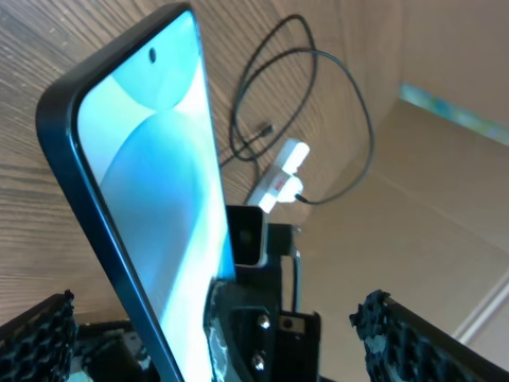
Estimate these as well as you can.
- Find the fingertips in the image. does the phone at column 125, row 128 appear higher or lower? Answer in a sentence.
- In the image, the phone at column 125, row 128 appears higher than the fingertips.
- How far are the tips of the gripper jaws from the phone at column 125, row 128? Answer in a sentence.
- The separation between the fingertips and the phone at column 125, row 128 measures 0.054 m.
